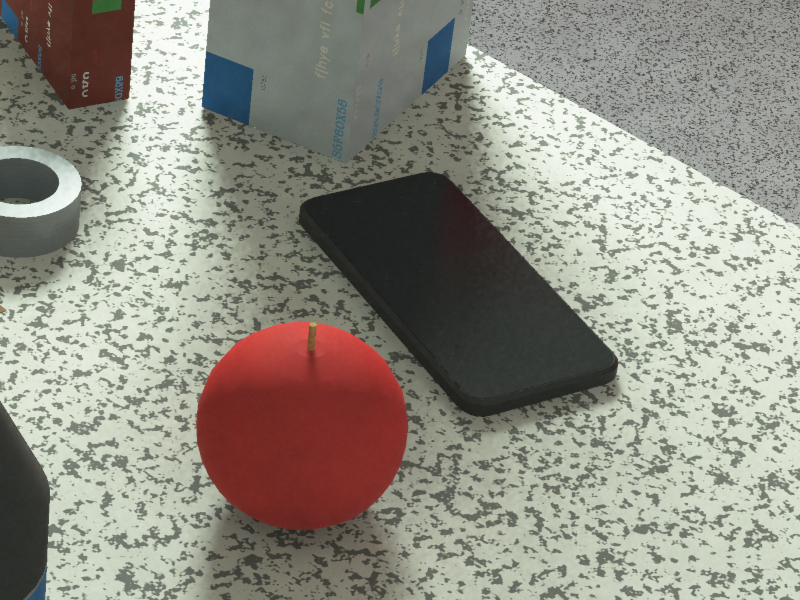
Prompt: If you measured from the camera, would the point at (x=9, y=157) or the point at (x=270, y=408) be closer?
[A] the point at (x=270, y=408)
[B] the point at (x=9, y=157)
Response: A

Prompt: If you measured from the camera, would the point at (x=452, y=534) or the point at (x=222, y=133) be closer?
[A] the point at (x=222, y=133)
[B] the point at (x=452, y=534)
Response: B

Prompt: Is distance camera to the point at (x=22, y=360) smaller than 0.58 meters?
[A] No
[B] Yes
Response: A

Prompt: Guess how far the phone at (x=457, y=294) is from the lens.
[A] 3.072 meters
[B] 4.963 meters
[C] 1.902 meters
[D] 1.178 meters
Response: D

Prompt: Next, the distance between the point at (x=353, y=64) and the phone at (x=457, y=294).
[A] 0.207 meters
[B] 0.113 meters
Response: B

